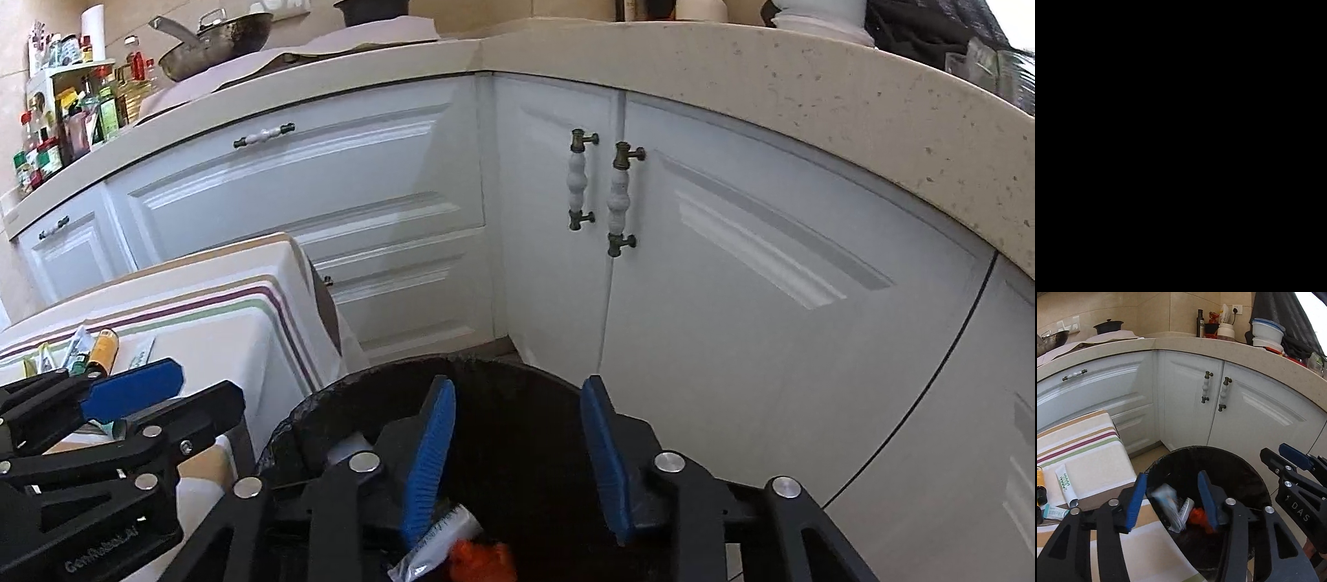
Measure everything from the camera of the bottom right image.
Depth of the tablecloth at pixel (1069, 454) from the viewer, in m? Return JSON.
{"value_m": 0.185}
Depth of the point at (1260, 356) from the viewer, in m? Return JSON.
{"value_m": 0.247}
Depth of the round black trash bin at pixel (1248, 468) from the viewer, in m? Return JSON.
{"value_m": 0.293}
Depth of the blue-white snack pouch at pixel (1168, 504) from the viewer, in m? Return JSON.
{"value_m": 0.307}
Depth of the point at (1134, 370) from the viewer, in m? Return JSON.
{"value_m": 0.592}
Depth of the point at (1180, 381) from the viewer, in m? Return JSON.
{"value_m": 0.568}
